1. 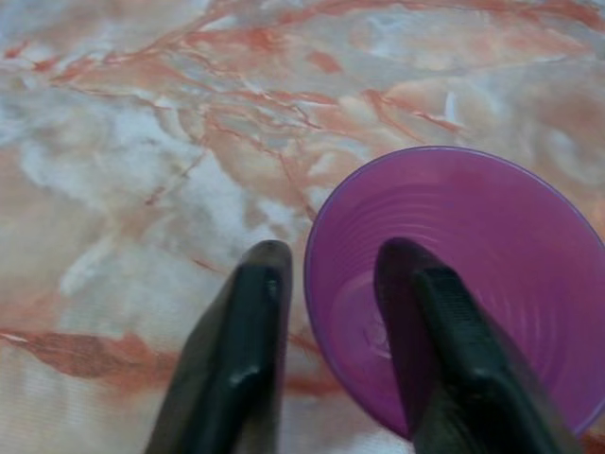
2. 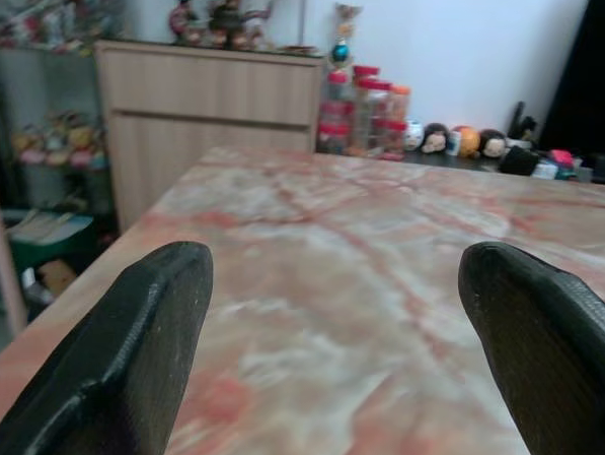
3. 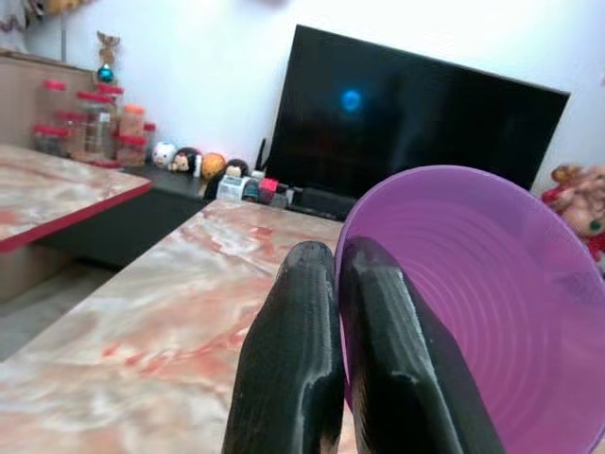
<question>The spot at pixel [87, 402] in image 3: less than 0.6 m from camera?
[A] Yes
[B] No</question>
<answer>[A] Yes</answer>
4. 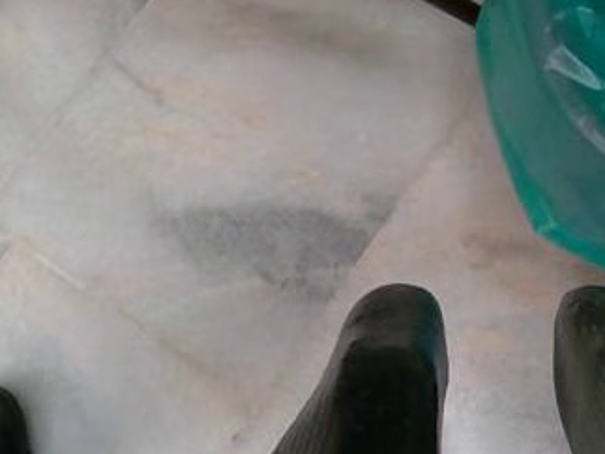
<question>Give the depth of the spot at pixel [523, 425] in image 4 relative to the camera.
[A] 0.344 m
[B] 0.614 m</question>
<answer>[B] 0.614 m</answer>
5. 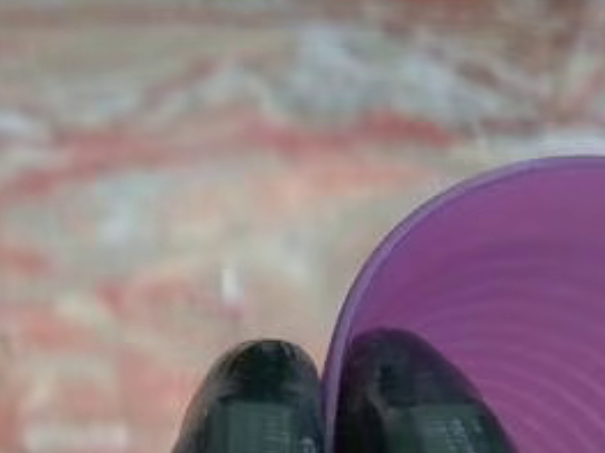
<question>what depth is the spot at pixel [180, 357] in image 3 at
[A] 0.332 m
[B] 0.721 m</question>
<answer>[A] 0.332 m</answer>
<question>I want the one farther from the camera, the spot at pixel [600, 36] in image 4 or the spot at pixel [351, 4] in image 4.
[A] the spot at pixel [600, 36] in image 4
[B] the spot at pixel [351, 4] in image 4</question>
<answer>[B] the spot at pixel [351, 4] in image 4</answer>
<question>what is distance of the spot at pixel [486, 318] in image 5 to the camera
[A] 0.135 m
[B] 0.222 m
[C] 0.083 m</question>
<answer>[A] 0.135 m</answer>
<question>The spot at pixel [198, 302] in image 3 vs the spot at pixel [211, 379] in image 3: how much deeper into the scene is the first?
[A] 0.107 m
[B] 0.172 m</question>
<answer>[A] 0.107 m</answer>
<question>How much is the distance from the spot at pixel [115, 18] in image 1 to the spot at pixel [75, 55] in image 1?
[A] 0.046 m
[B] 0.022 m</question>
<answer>[A] 0.046 m</answer>
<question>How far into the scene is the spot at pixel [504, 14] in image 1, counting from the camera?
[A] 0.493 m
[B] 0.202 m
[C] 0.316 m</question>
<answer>[C] 0.316 m</answer>
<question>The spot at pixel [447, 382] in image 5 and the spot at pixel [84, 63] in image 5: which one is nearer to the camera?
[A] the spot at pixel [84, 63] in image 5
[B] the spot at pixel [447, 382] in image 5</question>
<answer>[B] the spot at pixel [447, 382] in image 5</answer>
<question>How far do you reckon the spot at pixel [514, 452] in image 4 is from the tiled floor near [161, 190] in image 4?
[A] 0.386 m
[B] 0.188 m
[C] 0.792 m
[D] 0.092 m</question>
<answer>[A] 0.386 m</answer>
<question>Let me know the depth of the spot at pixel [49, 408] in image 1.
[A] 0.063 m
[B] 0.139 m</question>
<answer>[B] 0.139 m</answer>
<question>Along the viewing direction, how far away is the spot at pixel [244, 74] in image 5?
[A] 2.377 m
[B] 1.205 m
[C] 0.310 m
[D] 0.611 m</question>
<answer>[D] 0.611 m</answer>
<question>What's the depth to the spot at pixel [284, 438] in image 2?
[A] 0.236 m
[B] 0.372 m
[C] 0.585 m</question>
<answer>[A] 0.236 m</answer>
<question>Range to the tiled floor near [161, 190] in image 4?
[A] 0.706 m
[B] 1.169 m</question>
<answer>[A] 0.706 m</answer>
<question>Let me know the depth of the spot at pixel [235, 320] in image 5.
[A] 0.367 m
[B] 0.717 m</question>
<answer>[A] 0.367 m</answer>
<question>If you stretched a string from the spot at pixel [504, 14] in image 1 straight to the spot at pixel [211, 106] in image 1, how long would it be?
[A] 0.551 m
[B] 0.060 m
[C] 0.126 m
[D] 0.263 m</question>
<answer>[D] 0.263 m</answer>
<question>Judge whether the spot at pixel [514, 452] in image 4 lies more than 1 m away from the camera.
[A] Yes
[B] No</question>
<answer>[B] No</answer>
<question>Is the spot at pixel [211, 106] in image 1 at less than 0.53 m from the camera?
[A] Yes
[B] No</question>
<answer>[A] Yes</answer>
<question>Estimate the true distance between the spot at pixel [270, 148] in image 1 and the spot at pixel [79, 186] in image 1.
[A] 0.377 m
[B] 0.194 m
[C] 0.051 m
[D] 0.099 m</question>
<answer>[D] 0.099 m</answer>
